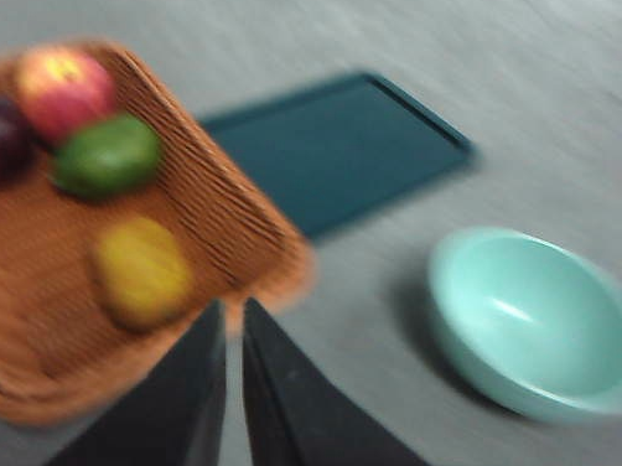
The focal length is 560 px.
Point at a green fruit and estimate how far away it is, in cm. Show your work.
Pixel: (107, 158)
Edges: (56, 185), (156, 135)
Apparent size = sqrt((156 - 56)^2 + (185 - 135)^2) = 112 px
Physical size ≈ 8.0 cm
Distance from the camera = focal length * physical size / apparent size = 560 * 8.0 / 112 = 40.0 cm
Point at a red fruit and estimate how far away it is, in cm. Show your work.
Pixel: (62, 88)
Edges: (22, 110), (101, 65)
Apparent size = sqrt((101 - 22)^2 + (110 - 65)^2) = 91 px
Physical size ≈ 6.7 cm
Distance from the camera = focal length * physical size / apparent size = 560 * 6.7 / 91 = 41.2 cm
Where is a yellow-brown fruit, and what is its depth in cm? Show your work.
Pixel: (141, 270)
Edges: (102, 291), (181, 256)
Apparent size = sqrt((181 - 102)^2 + (291 - 256)^2) = 86 px
Physical size ≈ 5.1 cm
Distance from the camera = focal length * physical size / apparent size = 560 * 5.1 / 86 = 33.2 cm
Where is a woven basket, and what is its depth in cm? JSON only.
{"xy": [238, 207], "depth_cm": 37.4}
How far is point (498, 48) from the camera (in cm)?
69.8
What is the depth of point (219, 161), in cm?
39.0
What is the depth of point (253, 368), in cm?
10.0
